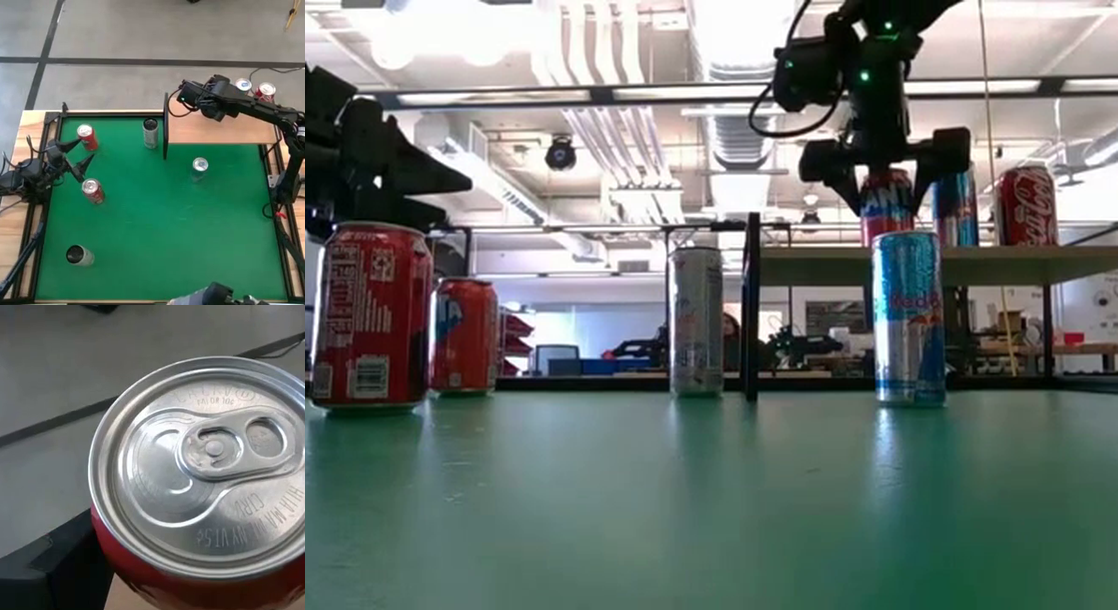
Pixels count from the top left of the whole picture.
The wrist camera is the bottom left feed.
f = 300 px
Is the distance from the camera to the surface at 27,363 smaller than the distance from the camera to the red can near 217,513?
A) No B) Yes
A

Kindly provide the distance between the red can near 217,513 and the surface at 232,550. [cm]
0.8 cm.

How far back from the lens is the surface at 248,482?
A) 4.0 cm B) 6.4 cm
B

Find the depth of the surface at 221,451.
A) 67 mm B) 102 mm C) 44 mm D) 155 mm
A

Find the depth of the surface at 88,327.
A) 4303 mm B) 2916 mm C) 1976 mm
C

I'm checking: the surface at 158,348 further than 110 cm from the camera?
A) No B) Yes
B

